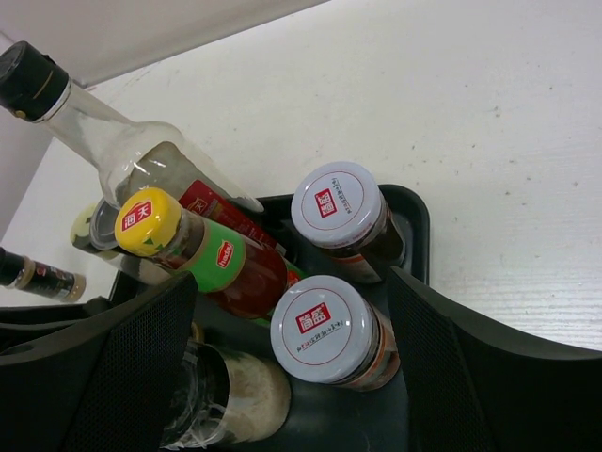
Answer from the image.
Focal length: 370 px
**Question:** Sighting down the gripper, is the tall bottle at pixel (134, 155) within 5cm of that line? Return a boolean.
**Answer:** False

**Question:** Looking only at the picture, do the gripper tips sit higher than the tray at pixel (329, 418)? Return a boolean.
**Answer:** True

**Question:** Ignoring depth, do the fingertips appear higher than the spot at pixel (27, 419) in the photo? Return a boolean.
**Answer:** True

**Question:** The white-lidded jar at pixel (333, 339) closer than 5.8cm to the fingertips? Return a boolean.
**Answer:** False

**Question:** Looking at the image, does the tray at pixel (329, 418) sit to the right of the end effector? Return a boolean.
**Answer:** True

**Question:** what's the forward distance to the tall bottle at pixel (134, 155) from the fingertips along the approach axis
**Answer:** Approx. 3.4in

